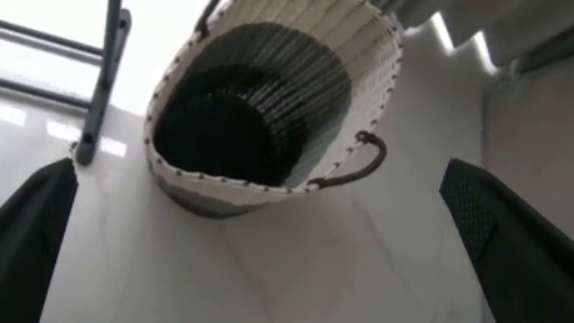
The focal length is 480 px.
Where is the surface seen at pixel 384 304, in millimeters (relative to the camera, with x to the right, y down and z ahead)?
(248, 373, 1276)

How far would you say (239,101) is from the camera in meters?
1.18

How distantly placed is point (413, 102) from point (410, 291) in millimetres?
549

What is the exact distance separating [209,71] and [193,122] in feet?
0.48

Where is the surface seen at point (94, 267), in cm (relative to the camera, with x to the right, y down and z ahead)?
(-42.3, 23.2, 99.5)

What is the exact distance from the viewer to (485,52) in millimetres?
1686

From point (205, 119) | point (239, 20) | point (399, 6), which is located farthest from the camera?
point (399, 6)

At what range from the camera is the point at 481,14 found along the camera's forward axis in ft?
4.80

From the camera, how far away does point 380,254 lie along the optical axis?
4.293 ft

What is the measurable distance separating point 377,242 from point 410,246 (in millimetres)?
103

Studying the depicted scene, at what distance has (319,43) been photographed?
1014 mm

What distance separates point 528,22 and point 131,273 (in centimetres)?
129.5

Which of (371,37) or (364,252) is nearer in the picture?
(371,37)

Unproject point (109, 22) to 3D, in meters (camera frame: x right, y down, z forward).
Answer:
(-0.322, -0.251, 0.842)

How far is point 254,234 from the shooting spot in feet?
3.84

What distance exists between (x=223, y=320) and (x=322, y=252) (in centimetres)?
31.0

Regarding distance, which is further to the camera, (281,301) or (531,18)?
(531,18)

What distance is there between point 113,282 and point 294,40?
0.65 meters

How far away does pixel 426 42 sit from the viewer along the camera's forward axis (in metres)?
1.58

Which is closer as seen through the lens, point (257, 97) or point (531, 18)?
point (257, 97)

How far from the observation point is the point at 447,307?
1351 mm

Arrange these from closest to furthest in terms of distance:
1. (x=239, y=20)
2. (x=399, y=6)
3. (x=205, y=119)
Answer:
(x=239, y=20)
(x=205, y=119)
(x=399, y=6)

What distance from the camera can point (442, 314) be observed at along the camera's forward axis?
133.9 centimetres
